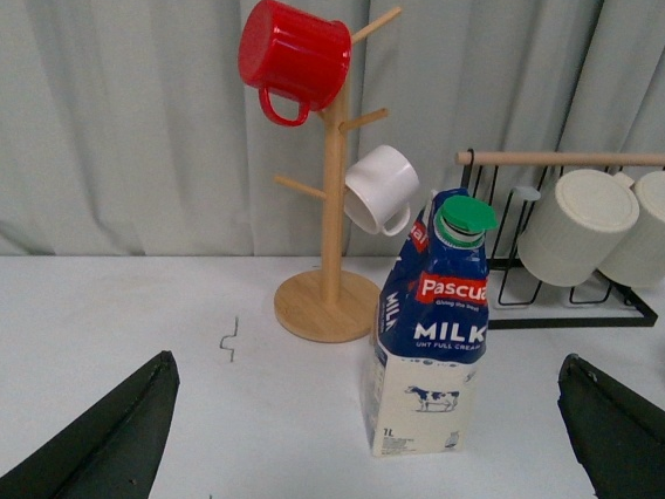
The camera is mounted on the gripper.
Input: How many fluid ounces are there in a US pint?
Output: There are 16 US fluid ounces in a US pint.
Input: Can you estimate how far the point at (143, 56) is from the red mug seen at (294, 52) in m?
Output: around 0.193 m
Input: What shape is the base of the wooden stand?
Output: Round, like a disc
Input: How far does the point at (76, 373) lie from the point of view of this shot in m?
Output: around 0.436 m
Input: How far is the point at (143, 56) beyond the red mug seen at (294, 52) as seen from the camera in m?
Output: around 0.103 m
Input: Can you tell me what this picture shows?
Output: A robot's or hand-held gripper's dark fingers frame a white table holding a milk carton, a wooden mug stand with a red and a white mug hanging on it, and a black rack with white cups, in front of a pale curtain.
